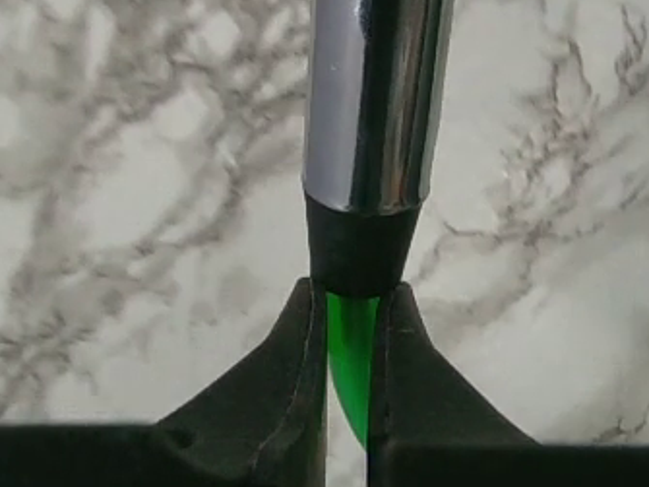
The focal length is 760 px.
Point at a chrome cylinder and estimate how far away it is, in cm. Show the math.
Location: (380, 10)
Edges: (311, 75), (440, 85)
Size in the image = √((440 - 311)² + (85 - 75)²) = 129 px
Actual size ≈ 2.1 cm
Depth = focal length × actual size / size in the image = 760 × 2.1 / 129 = 12.4 cm
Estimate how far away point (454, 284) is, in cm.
34.2
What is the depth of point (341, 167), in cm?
12.5
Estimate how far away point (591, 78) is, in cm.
31.1
